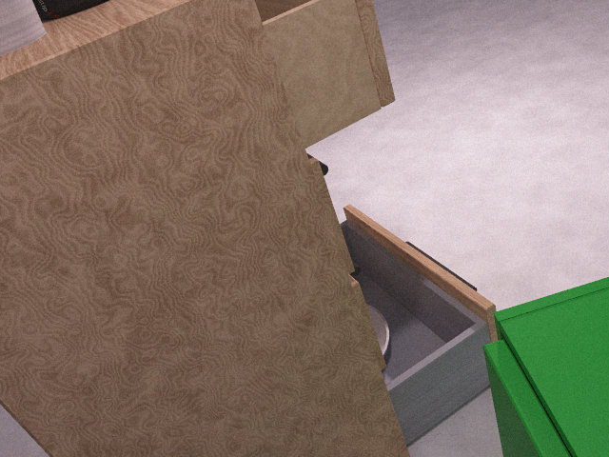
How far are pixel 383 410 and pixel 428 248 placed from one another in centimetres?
37.2

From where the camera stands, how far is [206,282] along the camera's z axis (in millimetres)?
396

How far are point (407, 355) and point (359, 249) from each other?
0.576ft

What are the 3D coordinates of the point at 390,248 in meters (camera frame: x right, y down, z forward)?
(0.108, 0.025, 0.721)

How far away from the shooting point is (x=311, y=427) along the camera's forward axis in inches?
19.75

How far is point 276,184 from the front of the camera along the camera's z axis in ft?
1.283

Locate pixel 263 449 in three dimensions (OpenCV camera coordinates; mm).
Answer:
(-35, 186, 485)

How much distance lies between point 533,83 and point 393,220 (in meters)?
0.506

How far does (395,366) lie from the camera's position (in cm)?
68.8

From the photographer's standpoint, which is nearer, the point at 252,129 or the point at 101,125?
the point at 101,125

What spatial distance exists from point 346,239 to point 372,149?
1.325ft

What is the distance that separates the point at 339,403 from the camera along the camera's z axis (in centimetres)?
50.6

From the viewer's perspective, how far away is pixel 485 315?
57.9 centimetres

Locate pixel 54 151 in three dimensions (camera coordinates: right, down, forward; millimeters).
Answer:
(-137, -42, 320)

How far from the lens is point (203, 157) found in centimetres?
36.0

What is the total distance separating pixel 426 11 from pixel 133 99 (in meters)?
1.658

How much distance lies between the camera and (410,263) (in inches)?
27.07

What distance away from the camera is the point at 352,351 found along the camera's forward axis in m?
0.488

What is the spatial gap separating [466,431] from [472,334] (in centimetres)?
10.9
